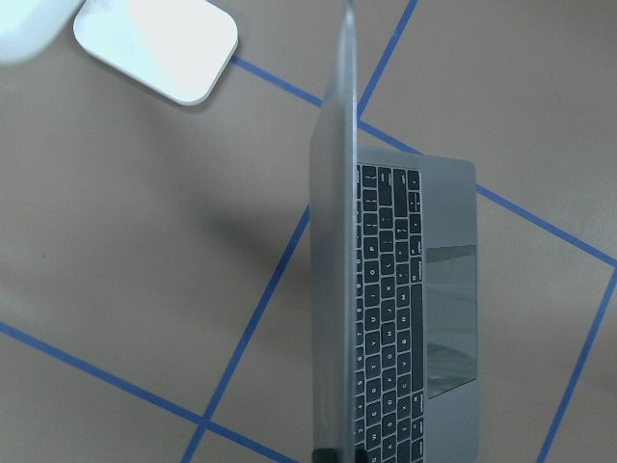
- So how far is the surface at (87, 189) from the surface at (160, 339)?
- 19.4 cm
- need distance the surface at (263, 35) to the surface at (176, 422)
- 47.6 cm
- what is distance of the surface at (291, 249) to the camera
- 54.3 cm
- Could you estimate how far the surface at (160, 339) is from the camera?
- 52.2 cm
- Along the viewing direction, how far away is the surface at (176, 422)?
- 51.8 cm
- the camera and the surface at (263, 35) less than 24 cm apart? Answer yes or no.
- No
